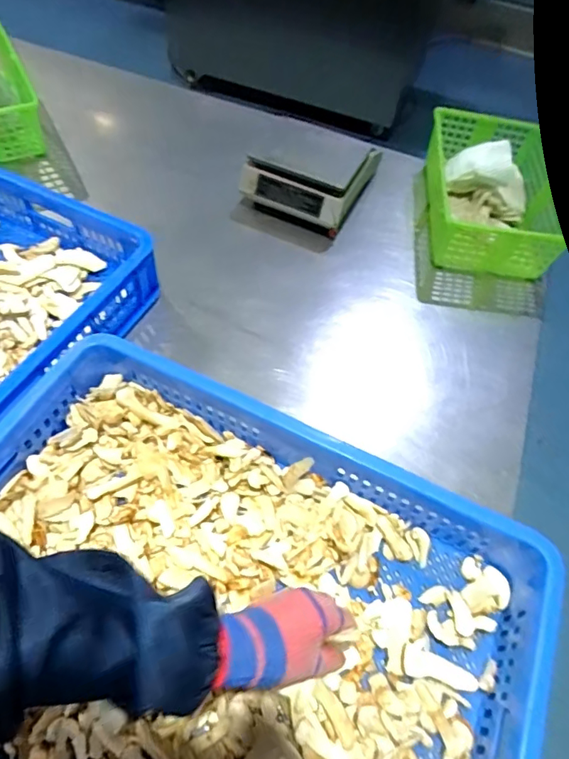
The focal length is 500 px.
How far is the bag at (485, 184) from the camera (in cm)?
89.8
